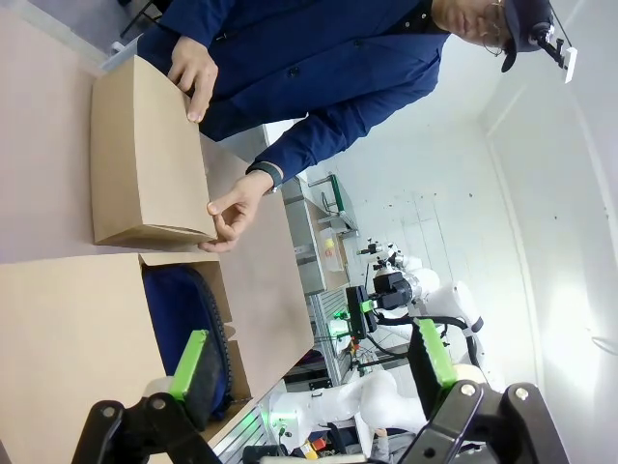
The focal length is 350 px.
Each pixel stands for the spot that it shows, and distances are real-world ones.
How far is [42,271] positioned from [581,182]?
298.0 cm

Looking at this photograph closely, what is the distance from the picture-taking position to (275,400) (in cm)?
108.6

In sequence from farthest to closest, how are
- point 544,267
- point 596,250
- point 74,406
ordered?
point 544,267
point 596,250
point 74,406

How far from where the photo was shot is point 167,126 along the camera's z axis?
448 millimetres

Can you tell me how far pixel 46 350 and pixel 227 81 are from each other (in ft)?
2.00

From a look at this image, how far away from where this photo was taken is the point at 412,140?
3.74 metres

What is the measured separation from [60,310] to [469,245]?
3707 mm

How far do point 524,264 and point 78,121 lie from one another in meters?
3.80

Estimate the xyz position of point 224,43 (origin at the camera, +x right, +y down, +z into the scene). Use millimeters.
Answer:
(-163, -373, 593)

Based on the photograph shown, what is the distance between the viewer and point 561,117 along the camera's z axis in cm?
213.8

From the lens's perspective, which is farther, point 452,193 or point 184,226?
point 452,193

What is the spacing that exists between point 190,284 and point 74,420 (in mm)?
243

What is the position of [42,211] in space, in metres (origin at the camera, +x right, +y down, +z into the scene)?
(-0.289, -0.028, 0.303)

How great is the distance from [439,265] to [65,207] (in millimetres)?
3581

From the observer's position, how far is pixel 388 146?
150.19 inches

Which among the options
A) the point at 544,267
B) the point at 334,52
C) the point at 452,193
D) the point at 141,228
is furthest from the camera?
the point at 452,193

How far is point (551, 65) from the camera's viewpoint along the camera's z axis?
204.8 cm

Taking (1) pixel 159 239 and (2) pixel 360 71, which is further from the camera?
(2) pixel 360 71

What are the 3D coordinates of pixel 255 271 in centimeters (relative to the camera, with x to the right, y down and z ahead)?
(-13.1, 8.3, 84.9)

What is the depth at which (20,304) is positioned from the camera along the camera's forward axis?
0.20 m

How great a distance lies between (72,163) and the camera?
359 mm

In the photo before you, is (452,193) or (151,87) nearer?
(151,87)

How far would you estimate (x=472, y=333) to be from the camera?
0.79m
